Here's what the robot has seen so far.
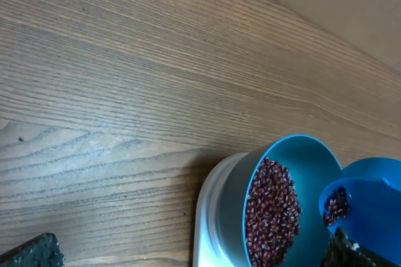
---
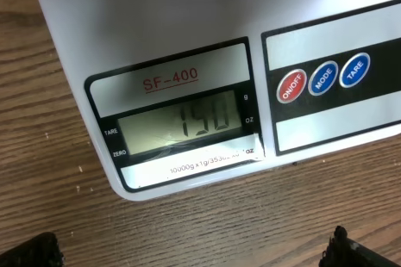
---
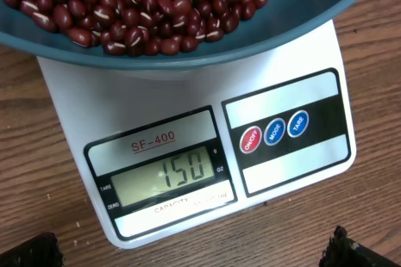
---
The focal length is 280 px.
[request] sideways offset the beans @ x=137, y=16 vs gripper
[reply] left 2.1 centimeters
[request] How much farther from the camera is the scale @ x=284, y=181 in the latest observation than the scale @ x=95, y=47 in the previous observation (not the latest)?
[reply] 5.4 centimeters
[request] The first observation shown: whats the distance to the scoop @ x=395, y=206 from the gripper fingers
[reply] roughly 19.1 centimeters
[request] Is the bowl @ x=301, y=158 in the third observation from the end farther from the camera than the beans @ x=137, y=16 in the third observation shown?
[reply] yes
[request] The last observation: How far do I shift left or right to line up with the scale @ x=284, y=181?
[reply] right 5.0 centimeters
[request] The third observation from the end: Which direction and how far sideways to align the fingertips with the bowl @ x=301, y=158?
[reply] right 12.2 centimeters
